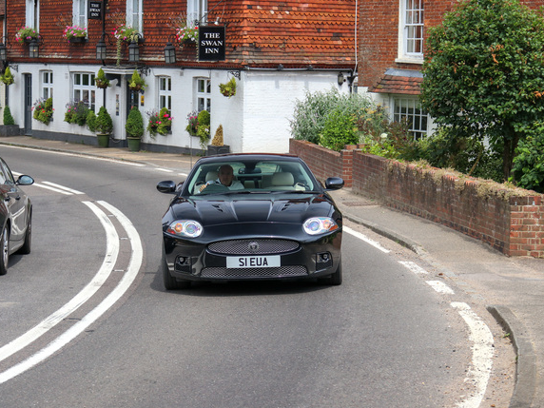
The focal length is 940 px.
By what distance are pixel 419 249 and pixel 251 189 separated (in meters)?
3.10

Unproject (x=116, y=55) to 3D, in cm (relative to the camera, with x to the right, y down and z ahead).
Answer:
(-608, -580, 3682)

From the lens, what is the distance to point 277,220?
32.0 feet

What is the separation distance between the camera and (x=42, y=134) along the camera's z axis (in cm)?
4196

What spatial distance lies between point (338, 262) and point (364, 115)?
49.7ft

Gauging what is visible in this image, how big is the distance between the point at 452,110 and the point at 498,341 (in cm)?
1037

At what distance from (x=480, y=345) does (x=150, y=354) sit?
270 centimetres

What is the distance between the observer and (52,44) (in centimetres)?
4092

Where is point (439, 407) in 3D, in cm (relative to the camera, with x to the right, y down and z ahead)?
(108, 131, 608)

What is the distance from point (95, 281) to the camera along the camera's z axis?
1086 cm

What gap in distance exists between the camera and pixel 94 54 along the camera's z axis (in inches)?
1501

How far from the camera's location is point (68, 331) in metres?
8.24

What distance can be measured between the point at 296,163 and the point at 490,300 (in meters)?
3.06

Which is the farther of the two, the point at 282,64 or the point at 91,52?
the point at 91,52

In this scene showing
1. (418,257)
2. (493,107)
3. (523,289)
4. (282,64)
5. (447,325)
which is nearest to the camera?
(447,325)

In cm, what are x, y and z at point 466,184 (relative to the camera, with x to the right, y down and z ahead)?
(289, -28, 1400)

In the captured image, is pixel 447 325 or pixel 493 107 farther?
pixel 493 107

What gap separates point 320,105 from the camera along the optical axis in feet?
91.2

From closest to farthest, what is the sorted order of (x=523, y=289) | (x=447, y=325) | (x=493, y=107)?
(x=447, y=325) < (x=523, y=289) < (x=493, y=107)

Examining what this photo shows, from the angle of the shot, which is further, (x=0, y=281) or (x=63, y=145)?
(x=63, y=145)

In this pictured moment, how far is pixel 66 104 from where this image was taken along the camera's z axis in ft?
132

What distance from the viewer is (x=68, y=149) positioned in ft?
117

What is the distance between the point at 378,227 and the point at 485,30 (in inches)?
184
